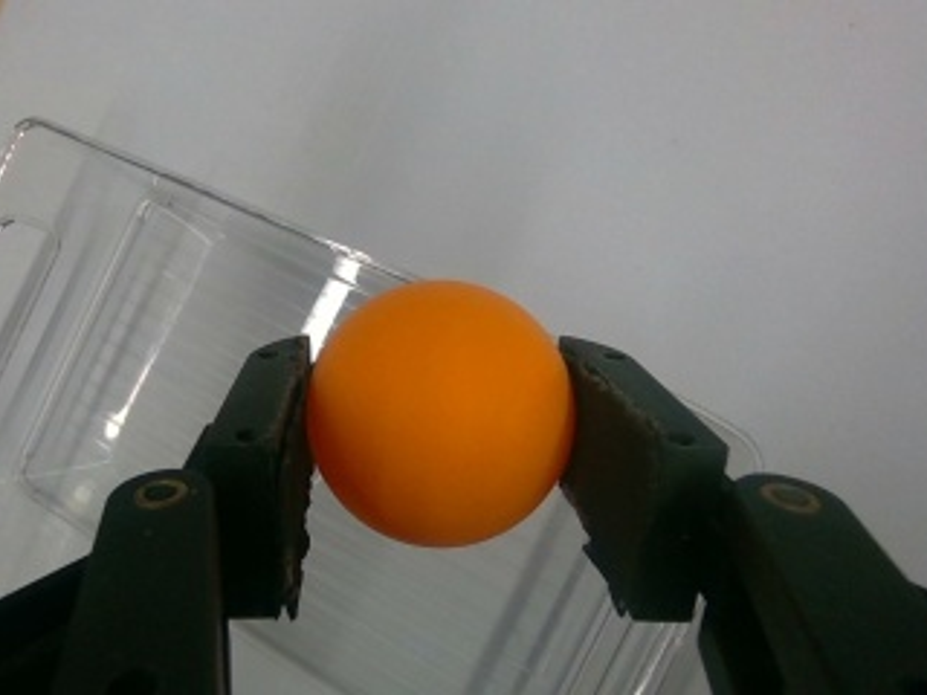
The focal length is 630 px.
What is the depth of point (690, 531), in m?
0.07
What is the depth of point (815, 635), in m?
0.05
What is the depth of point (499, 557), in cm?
24.6
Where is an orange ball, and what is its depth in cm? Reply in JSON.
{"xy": [441, 406], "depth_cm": 7.4}
